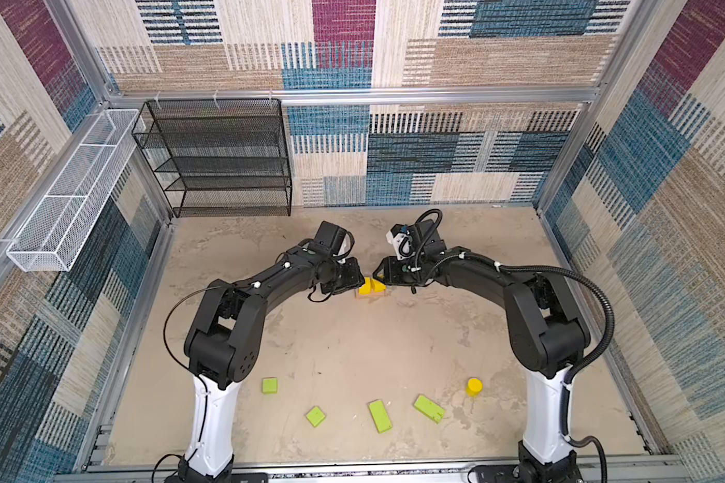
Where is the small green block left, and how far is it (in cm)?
(270, 385), 87.3 cm
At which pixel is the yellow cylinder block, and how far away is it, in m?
(475, 385), 0.857 m
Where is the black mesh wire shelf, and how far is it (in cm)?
(209, 157), 112.2 cm
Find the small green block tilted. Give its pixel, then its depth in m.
(315, 416), 0.834 m
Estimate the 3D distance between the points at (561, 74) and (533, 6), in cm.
19.8
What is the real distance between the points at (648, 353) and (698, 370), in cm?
12.1
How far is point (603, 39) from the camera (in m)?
0.882
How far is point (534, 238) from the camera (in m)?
1.153
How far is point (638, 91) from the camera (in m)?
0.859
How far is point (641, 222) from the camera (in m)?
0.862
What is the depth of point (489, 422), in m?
0.833
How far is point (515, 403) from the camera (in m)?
0.854
